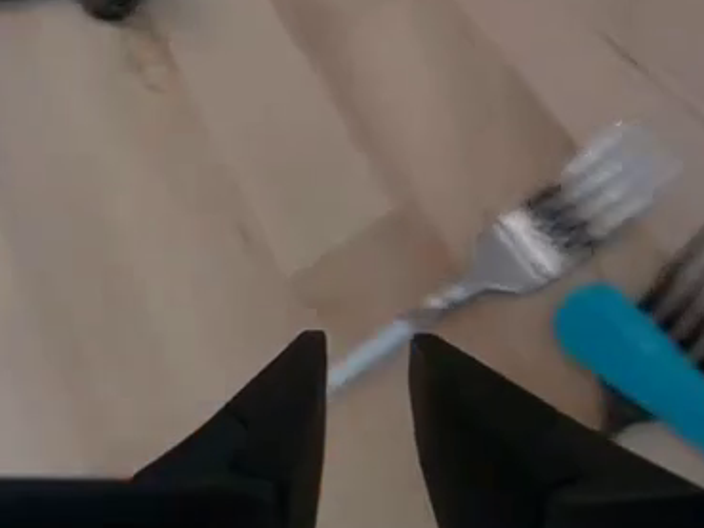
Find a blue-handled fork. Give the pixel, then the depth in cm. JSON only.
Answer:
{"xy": [670, 397], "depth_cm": 15.3}

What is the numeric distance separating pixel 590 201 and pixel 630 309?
0.03 meters

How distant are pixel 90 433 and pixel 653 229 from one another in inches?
7.26

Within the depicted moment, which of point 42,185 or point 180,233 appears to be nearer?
point 180,233

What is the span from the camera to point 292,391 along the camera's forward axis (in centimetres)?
8.0

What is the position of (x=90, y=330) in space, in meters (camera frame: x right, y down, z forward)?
(-0.092, 0.024, 0.213)

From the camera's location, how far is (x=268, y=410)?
0.07 meters

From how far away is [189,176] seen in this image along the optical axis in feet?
0.70

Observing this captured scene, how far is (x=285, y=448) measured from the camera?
6.5 cm

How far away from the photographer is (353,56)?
0.21m

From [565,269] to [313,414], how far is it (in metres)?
0.11

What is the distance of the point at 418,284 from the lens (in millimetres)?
182

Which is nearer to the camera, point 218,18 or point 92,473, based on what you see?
point 92,473

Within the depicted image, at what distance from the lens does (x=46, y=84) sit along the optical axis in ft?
0.81

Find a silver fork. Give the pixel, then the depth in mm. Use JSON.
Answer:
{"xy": [525, 246], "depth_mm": 174}

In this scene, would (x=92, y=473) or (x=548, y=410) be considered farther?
(x=92, y=473)

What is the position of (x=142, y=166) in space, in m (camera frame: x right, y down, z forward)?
(-0.077, -0.036, 0.222)

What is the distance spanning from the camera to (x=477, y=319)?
0.18m

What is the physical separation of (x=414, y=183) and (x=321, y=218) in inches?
1.23
